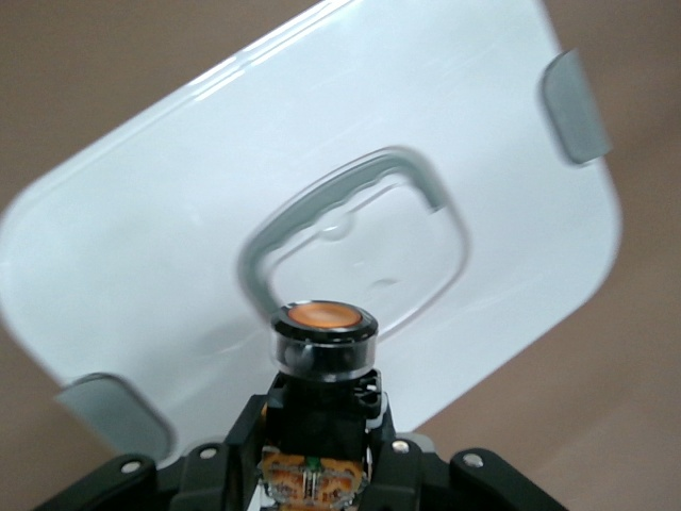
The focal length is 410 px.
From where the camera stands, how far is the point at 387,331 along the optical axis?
0.825 ft

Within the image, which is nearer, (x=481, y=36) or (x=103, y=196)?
(x=103, y=196)

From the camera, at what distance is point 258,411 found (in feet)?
0.48

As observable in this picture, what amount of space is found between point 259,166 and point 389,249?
88mm

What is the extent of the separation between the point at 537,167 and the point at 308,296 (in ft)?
0.54

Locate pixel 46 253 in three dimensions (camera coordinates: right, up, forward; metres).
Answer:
(-0.141, 0.003, 0.194)

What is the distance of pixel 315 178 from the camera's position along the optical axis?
221 mm

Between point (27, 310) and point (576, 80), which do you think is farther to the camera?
point (576, 80)

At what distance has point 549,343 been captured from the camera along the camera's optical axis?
334mm

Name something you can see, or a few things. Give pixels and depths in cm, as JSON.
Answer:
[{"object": "white box", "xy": [160, 245], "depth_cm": 20.6}, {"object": "orange switch", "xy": [321, 339], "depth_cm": 12.4}]

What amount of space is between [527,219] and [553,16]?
125 millimetres

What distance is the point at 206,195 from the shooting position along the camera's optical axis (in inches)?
8.16

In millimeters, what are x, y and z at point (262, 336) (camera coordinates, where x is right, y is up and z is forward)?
(-46, -43, 231)

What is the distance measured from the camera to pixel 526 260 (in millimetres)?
268

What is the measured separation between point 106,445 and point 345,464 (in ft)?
0.54

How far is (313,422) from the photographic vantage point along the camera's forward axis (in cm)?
12.6

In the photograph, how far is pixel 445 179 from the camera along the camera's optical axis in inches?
9.54

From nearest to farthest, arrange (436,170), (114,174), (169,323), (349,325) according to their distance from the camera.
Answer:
(349,325) < (114,174) < (169,323) < (436,170)
